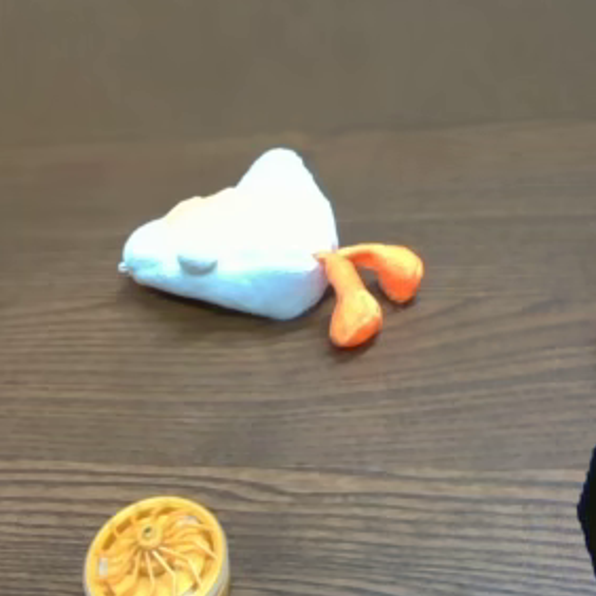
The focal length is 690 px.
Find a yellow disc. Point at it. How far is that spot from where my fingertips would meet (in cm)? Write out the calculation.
Where the fingertips would meet: at (247, 465), depth ≈ 9.5 cm
Yellow disc: at (159, 546), depth ≈ 24.6 cm
Ahead = object depth - fingertip depth = 24.6 - 9.5 = 15.1 cm
Right of the fingertips ≈ -3.3 cm
Down from the fingertips ≈ 8.3 cm
Distance = √(ahead² + right² + down²) = √(15.1² + (-3.3)² + 8.3²) = 17.5 cm
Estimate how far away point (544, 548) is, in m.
0.254
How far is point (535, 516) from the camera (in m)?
0.266
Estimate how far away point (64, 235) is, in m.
0.497
